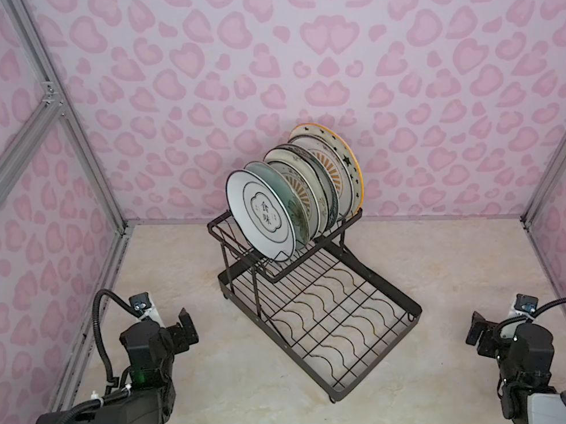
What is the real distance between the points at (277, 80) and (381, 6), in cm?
25.9
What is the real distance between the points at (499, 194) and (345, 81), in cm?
56.0
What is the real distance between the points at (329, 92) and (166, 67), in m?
0.36
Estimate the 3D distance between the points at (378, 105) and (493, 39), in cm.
26.4
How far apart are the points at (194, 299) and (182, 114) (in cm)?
44.6
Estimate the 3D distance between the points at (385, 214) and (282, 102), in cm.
45.3
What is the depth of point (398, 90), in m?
0.98
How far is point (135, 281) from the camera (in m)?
1.11
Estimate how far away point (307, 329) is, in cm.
98.2
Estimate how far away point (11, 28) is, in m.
0.82
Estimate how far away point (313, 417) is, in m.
0.88
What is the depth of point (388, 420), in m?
0.87
